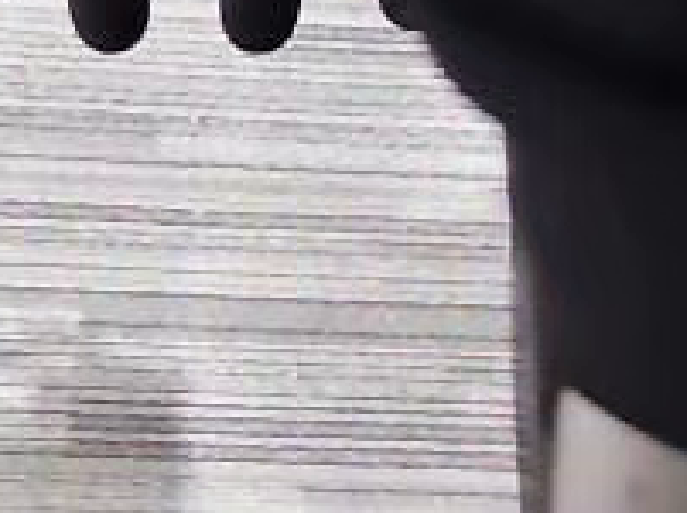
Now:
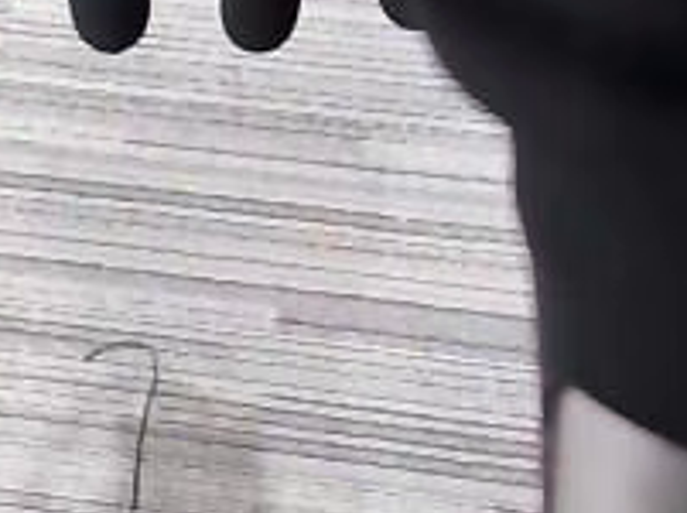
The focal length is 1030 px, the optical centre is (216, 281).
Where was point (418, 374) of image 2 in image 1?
[224, 365]
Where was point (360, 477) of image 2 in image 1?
[172, 472]
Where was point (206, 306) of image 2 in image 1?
[6, 315]
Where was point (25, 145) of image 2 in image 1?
out of view
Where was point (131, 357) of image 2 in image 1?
out of view
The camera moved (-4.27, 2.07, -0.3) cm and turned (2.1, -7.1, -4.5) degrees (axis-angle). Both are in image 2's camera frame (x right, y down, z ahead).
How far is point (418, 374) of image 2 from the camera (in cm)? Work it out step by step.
In image 1: (224, 365)
Lens distortion: small
Without the rotation = (224, 365) rotated by (-2.1, 7.1, 4.5) degrees = (344, 409)
Disparity in x = 344 − 418 = -74 px
Pixels from centre = 344 − 216 = 128 px
Depth = (focal length × move right − pixels from centre × move ahead) ÷ disparity = (1030 × (-4.27) − 128 × (-0.3)) ÷ (-74) = (-4398.1 − (-38.4)) ÷ (-74) = -4359.7 ÷ (-74) = 58.9 cm
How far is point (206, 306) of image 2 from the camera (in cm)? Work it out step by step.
In image 1: (6, 315)
Lens distortion: small
Without the rotation = (6, 315) rotated by (-2.1, 7.1, 4.5) degrees = (133, 341)
Disparity in x = 133 − 206 = -73 px
Pixels from centre = 133 − 216 = -83 px
Depth = (focal length × move right − pixels from centre × move ahead) ÷ disparity = (1030 × (-4.27) − (-83) × (-0.3)) ÷ (-73) = (-4398.1 − 24.9) ÷ (-73) = -4423 ÷ (-73) = 60.6 cm
